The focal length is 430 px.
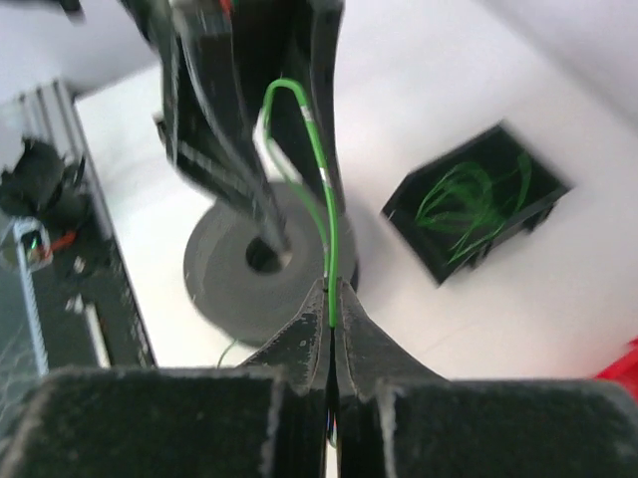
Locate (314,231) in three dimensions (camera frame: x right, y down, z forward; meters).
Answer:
(-0.005, -0.009, 0.495)

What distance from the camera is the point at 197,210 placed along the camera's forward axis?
0.610m

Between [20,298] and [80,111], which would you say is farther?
[80,111]

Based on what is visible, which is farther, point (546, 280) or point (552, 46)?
point (552, 46)

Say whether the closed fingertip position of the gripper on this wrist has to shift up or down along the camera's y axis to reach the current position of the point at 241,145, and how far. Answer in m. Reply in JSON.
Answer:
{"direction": "up", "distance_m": 0.062}

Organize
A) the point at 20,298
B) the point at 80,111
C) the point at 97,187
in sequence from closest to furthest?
the point at 20,298, the point at 97,187, the point at 80,111

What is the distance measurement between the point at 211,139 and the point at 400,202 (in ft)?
1.068

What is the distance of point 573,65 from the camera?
2.108 feet

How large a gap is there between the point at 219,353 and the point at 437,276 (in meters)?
0.269

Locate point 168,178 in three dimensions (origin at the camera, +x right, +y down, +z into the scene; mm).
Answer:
(-221, -89, 644)

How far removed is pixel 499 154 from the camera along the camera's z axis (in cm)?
52.6

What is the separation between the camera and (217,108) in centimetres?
19.6

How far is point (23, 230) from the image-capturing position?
62.8cm

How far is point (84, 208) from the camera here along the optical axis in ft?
2.007

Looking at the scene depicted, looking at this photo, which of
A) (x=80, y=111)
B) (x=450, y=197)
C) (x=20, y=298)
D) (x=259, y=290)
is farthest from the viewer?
(x=80, y=111)

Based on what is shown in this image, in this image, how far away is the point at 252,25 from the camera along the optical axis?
199 millimetres

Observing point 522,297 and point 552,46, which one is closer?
point 522,297

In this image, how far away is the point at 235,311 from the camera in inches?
18.31

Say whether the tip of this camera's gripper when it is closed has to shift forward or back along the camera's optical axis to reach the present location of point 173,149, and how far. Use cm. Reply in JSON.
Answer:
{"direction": "forward", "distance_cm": 8.9}

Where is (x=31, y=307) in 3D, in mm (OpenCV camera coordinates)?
(-373, 89, 570)

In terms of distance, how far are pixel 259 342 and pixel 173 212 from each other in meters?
0.261

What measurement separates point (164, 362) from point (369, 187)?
13.43 inches

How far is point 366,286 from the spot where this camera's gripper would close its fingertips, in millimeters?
381

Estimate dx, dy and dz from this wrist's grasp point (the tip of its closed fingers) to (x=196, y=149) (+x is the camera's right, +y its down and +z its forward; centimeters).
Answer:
(-7.2, -6.6, 8.9)

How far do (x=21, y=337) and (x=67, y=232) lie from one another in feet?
0.477

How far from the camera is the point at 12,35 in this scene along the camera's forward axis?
69.4 cm

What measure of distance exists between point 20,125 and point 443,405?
34.94 inches
